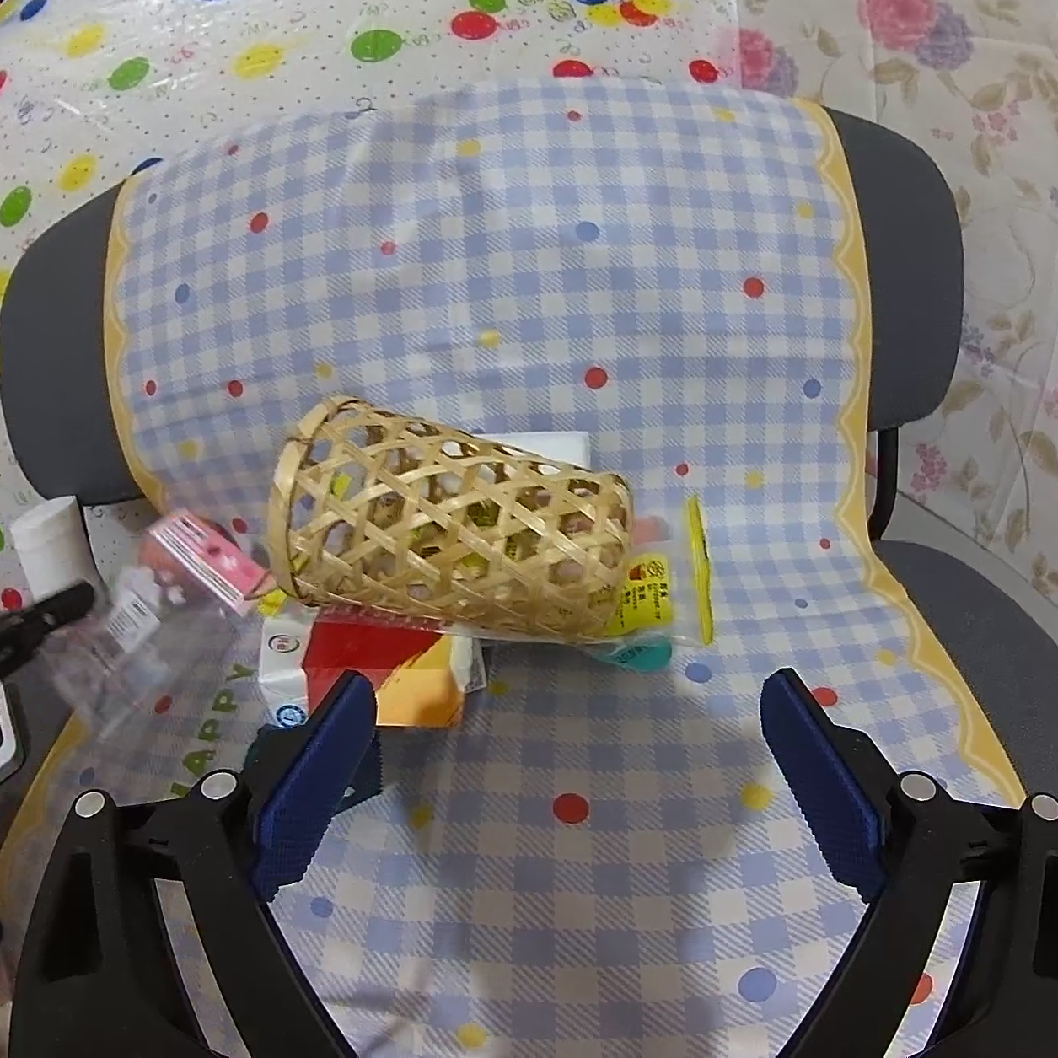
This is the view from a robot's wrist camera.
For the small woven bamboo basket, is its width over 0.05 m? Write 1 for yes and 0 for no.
1
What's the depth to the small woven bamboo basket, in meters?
0.178 m
